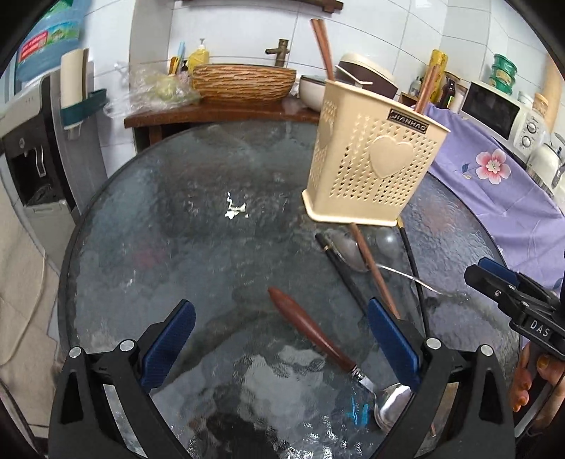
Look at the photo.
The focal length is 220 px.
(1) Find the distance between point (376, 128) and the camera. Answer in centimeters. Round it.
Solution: Close to 17cm.
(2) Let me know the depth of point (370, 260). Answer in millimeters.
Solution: The camera is 212mm from point (370, 260).
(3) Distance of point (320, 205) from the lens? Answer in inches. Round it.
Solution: Its depth is about 10in.
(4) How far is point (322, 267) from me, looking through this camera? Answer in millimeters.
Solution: About 210mm from the camera.
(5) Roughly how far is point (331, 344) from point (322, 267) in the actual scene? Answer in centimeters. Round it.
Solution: I get 8cm.
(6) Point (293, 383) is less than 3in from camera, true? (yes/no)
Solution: No
